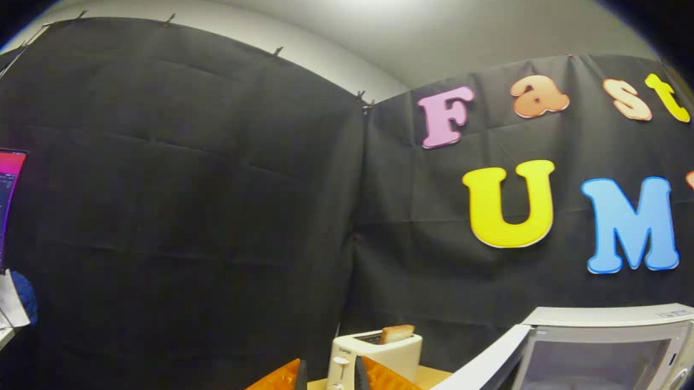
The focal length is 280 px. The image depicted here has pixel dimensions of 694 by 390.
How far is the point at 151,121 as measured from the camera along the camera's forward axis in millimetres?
689

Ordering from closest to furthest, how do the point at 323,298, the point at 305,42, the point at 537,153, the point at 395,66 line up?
the point at 537,153 → the point at 323,298 → the point at 305,42 → the point at 395,66

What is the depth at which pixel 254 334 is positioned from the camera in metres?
0.747

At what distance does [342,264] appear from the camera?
3.359 ft

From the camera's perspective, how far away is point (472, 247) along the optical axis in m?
0.793

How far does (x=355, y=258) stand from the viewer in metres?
1.065

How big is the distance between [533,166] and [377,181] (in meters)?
0.623

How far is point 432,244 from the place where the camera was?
0.889 metres

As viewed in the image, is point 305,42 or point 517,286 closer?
point 517,286

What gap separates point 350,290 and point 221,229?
0.552 meters

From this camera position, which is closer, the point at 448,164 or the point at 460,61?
the point at 448,164

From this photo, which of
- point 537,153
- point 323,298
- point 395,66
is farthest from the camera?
point 395,66

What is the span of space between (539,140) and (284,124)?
0.926 m

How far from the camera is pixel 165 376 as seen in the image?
509 millimetres

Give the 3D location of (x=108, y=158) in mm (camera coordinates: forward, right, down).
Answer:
(581, -672, -170)

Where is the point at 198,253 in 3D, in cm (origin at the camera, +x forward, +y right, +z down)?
(71.5, -43.3, 17.8)

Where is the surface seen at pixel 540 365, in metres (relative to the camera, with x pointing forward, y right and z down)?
(0.228, 0.265, 0.232)

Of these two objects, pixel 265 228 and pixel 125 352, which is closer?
pixel 125 352

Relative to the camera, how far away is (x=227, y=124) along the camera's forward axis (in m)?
0.878

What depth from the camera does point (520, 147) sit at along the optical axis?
0.811 meters

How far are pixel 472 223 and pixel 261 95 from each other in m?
0.927

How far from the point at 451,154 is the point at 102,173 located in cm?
115.6

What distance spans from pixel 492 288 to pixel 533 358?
488mm
